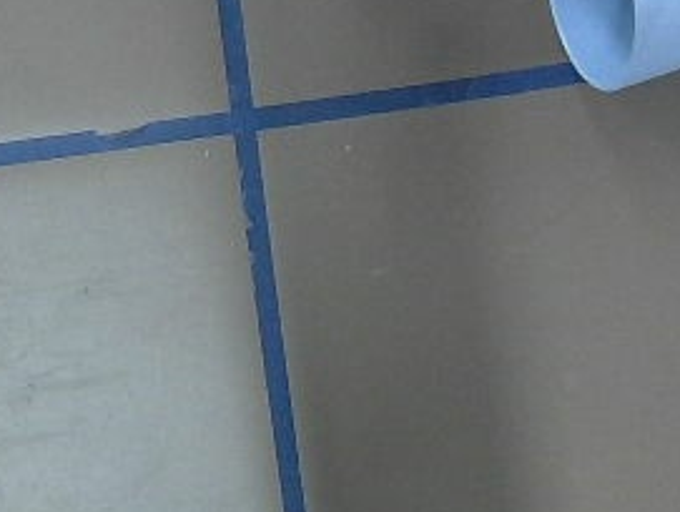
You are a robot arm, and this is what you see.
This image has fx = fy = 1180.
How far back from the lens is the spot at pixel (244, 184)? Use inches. 20.1 in
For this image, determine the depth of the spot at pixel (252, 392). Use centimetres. 52.3 cm
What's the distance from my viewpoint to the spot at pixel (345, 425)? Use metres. 0.530 m
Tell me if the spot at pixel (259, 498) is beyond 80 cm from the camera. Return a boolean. false
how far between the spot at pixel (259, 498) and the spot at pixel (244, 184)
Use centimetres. 14.3 cm
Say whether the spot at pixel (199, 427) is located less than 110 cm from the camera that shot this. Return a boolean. true
